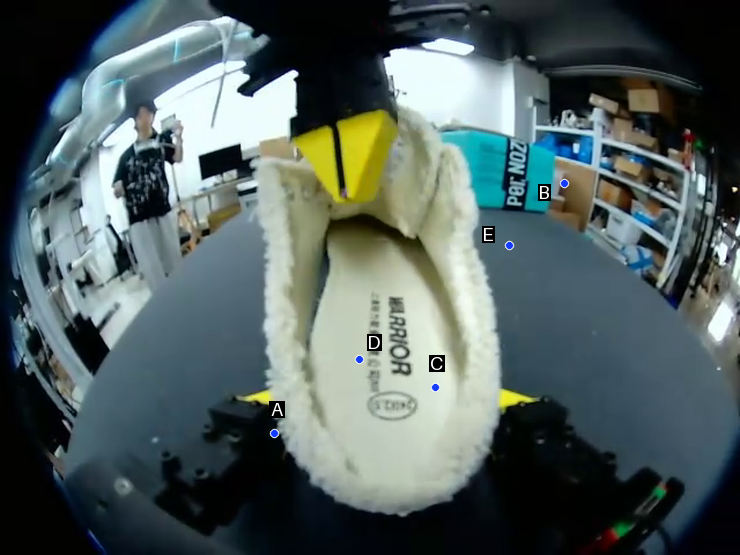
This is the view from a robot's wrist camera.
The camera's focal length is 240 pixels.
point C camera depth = 0.08 m
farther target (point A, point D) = Point D
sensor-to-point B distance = 1.58 m
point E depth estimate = 0.26 m
